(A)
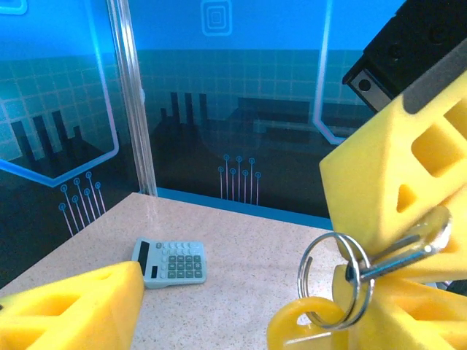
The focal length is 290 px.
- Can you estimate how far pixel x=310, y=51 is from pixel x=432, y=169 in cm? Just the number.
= 60.1
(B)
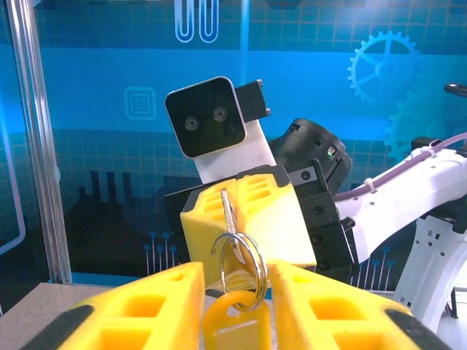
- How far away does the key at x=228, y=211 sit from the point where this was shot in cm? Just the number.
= 10.6
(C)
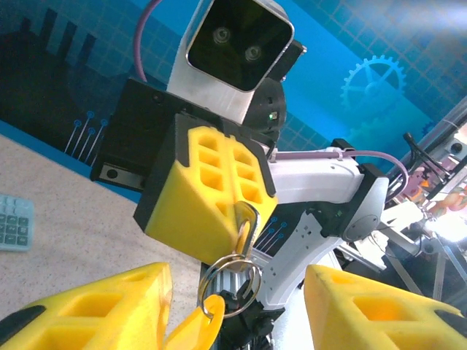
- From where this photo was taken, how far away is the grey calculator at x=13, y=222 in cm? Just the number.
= 49.0
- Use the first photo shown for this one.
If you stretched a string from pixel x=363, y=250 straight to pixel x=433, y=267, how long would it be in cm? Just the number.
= 1.5
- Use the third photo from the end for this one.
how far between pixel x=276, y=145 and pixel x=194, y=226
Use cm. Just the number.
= 29.0
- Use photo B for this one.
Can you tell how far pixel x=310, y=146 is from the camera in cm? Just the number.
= 23.9
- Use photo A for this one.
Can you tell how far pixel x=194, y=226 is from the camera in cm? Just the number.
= 72.0
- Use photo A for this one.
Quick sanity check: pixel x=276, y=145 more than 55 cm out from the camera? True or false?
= True
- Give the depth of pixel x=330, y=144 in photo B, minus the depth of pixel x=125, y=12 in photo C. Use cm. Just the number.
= -35.6
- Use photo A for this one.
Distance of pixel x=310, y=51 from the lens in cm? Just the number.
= 60.2
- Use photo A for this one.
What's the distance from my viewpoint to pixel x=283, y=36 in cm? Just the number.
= 60.8
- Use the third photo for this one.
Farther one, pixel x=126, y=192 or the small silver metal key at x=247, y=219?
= pixel x=126, y=192
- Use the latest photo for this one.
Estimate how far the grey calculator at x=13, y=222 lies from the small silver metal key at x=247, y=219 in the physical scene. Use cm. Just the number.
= 55.4
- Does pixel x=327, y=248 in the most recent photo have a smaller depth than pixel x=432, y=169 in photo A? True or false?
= False
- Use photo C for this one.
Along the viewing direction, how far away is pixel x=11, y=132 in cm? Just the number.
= 69.6
